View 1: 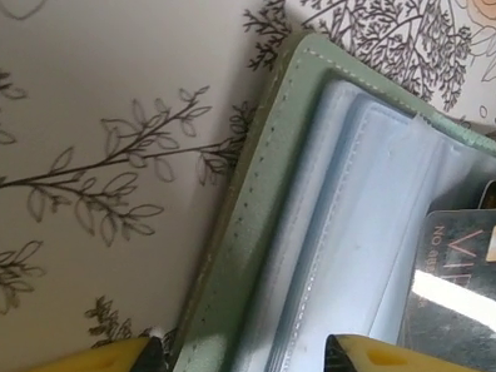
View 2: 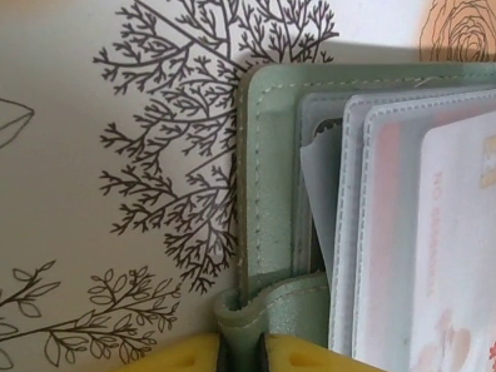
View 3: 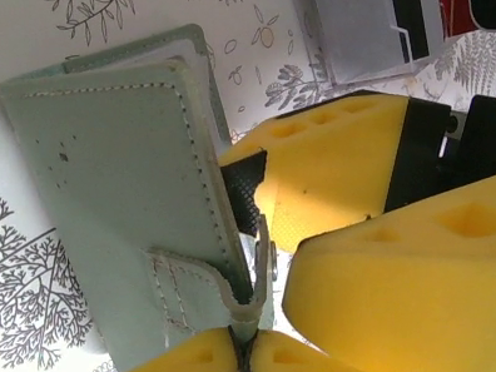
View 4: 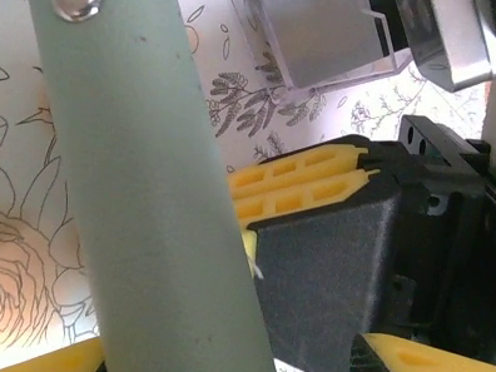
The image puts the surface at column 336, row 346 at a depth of 13.0 centimeters.
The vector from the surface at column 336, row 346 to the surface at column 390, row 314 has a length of 1.6 centimeters.
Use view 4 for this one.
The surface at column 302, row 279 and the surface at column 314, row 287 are 0.4 centimeters apart.
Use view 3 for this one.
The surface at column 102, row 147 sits 11.2 centimeters from the camera.
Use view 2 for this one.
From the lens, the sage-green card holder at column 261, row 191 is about 8.8 centimeters away.
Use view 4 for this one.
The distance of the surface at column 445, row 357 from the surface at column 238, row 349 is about 3.4 centimeters.
